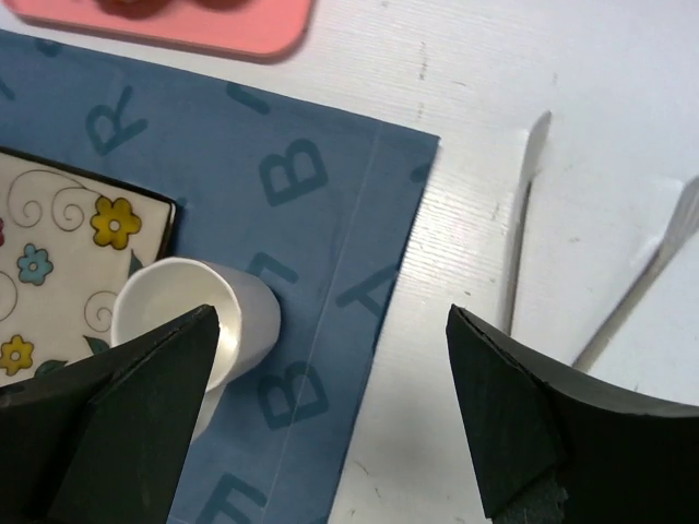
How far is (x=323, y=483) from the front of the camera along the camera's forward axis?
340mm

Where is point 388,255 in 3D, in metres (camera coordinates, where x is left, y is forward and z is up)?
(-0.031, 0.345, 0.010)

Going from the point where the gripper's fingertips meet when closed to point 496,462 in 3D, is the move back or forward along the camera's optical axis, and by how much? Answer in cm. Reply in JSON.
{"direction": "back", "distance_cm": 4.8}

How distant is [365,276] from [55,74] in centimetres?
34.9

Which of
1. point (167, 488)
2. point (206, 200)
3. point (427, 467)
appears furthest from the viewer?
point (206, 200)

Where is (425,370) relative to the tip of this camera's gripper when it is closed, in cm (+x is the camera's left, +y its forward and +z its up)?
(-6.6, 18.8, -6.4)

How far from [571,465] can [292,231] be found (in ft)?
1.01

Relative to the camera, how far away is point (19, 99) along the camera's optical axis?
0.40 meters

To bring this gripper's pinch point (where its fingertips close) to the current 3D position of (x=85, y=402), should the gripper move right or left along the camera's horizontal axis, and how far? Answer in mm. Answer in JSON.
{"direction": "left", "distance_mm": 41}

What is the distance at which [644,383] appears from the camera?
319 millimetres

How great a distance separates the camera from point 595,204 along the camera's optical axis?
1.087ft

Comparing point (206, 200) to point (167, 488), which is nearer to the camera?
point (167, 488)

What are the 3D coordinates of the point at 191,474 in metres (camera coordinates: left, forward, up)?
(0.132, 0.353, -0.171)

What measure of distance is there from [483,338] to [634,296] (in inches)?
10.95

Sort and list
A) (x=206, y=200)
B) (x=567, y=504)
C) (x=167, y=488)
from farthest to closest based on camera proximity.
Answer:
1. (x=206, y=200)
2. (x=167, y=488)
3. (x=567, y=504)

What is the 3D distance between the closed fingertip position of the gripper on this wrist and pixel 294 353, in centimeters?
21.1

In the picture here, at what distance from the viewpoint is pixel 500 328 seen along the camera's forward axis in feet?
1.09

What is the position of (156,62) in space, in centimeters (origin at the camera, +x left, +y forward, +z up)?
(17.6, 38.7, 18.8)

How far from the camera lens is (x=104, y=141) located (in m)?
0.39

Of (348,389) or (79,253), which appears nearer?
(348,389)

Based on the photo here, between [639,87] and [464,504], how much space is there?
354mm

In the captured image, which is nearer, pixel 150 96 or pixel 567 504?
pixel 567 504

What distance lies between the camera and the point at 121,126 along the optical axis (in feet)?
1.26

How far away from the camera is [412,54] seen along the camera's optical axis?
0.36 m

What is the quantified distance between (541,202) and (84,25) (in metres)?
0.44

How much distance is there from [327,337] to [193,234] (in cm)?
14.5

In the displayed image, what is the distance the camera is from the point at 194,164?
0.37 meters
